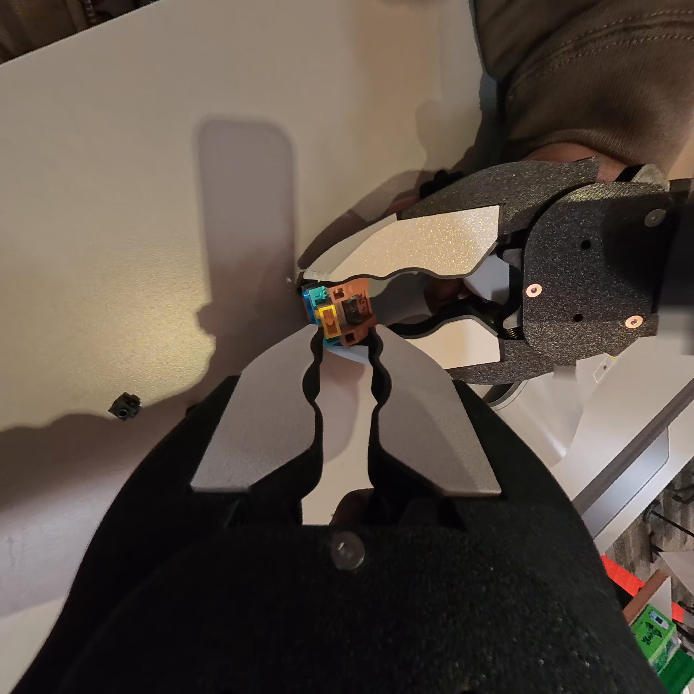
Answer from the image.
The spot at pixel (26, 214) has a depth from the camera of 0.13 meters.
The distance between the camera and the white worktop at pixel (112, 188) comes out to 0.14 meters.
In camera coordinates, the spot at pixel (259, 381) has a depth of 0.09 meters.
